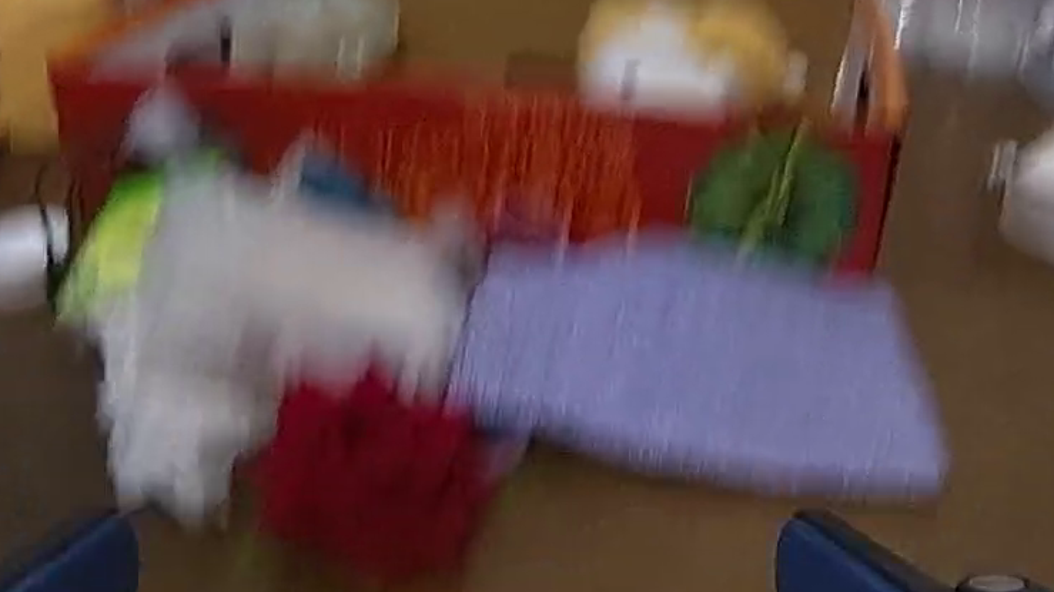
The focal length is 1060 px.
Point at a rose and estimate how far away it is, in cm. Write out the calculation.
Pixel: (372, 481)
Endpoints: (275, 434), (479, 525)
Size in the image = √((479 - 275)² + (525 - 434)²) = 223 px
Physical size ≈ 5.4 cm
Distance from the camera = focal length · physical size / size in the image = 1060 · 5.4 / 223 = 25.7 cm
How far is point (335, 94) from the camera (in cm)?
37.0
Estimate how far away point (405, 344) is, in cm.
27.6
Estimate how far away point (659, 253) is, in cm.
34.7
